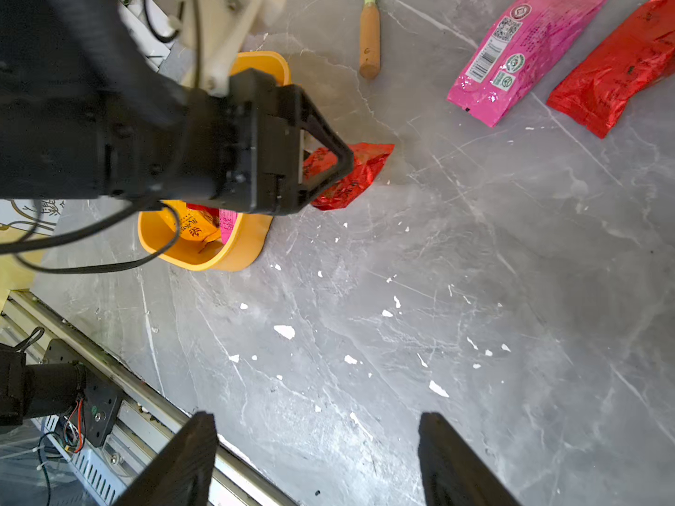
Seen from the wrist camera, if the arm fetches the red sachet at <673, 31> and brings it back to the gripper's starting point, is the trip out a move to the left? no
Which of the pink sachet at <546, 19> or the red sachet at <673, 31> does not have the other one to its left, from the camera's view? the pink sachet
